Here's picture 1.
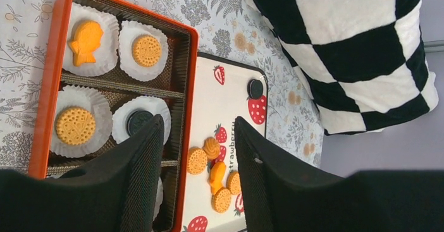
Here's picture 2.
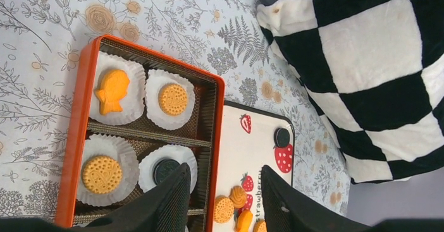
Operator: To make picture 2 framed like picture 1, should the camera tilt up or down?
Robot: down
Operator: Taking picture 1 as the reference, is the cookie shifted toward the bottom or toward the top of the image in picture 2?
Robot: toward the bottom
